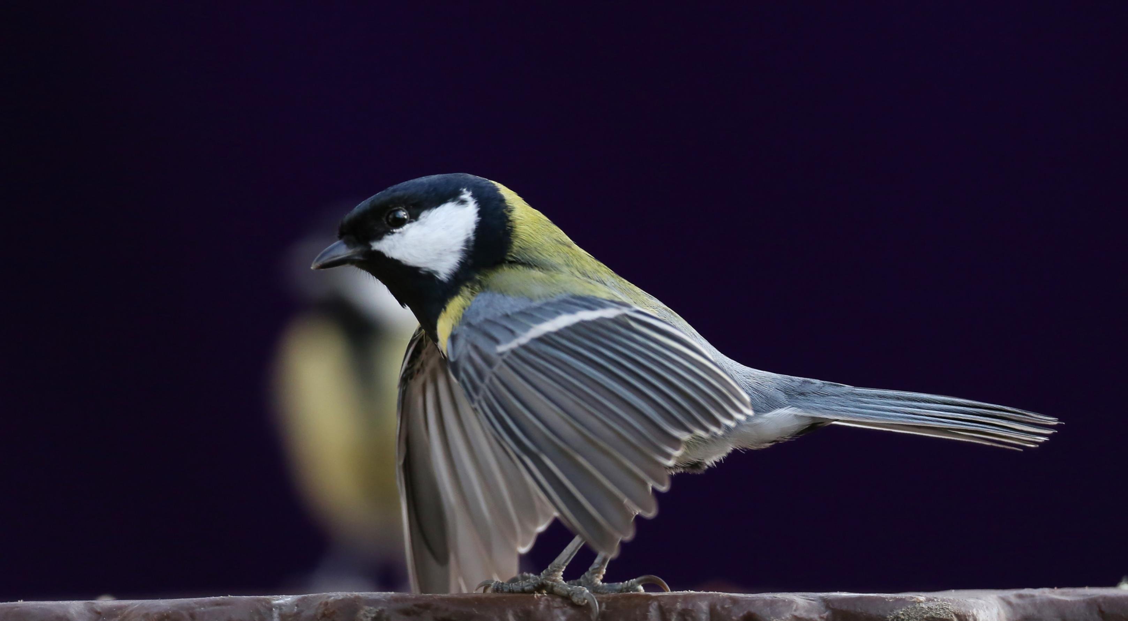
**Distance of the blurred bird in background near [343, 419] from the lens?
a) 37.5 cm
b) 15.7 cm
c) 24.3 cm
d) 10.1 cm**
a

